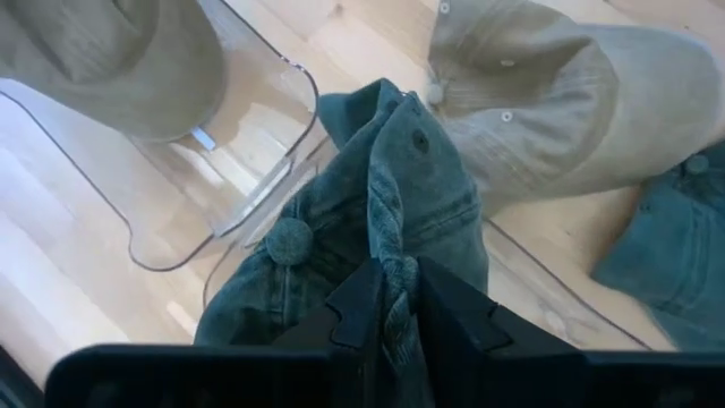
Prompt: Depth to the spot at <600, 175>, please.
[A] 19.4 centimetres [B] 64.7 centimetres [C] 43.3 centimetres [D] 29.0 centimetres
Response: [D]

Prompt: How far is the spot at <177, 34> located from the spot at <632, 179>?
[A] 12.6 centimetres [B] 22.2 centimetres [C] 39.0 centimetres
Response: [C]

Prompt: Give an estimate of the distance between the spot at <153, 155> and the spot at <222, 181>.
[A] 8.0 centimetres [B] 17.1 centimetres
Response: [A]

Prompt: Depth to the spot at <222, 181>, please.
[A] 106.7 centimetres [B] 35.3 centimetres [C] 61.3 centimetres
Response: [B]

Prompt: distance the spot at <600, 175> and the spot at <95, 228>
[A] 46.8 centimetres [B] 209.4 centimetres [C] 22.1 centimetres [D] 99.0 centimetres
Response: [A]

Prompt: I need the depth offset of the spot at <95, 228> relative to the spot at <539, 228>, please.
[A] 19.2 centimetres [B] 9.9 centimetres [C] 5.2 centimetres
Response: [C]

